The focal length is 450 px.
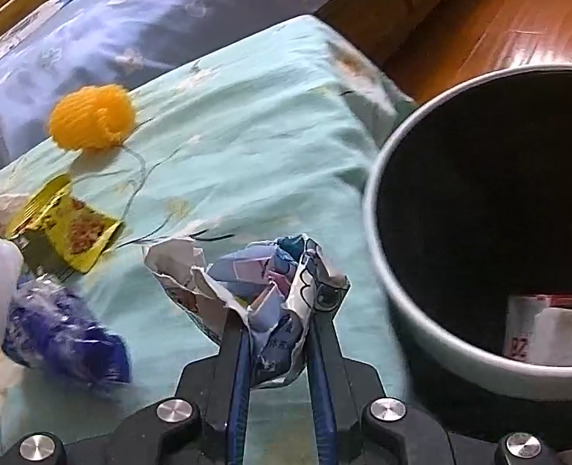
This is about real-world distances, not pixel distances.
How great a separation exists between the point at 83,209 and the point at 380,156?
0.18 meters

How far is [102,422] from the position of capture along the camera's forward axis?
0.18 meters

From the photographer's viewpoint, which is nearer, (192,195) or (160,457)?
(160,457)

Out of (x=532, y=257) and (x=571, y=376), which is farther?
(x=532, y=257)

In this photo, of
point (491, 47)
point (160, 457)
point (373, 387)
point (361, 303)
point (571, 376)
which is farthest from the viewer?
point (491, 47)

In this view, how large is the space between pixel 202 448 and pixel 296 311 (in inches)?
1.85

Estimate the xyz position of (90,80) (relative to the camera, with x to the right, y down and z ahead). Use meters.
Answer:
(-0.267, -0.206, 0.551)

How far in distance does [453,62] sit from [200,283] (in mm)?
1057

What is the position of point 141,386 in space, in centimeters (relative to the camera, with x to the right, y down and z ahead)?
(-6.2, 6.8, 18.2)

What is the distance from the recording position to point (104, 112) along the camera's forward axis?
33.6cm

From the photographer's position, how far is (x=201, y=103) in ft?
1.07

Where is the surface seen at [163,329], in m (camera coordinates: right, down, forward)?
(-0.056, 0.045, 0.199)

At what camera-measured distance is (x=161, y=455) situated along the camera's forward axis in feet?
0.23

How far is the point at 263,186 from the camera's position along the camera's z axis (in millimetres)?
235

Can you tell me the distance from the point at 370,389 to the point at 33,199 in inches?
10.08

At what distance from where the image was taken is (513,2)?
106.0 cm

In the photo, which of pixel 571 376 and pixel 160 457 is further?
pixel 571 376

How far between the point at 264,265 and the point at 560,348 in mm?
213

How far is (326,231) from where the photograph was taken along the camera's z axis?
196mm

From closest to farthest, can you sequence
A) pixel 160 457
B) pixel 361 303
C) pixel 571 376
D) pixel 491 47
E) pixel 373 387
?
pixel 160 457, pixel 373 387, pixel 571 376, pixel 361 303, pixel 491 47

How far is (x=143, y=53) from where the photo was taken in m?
0.58

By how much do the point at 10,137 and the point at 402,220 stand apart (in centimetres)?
52.7

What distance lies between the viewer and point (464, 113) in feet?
0.81
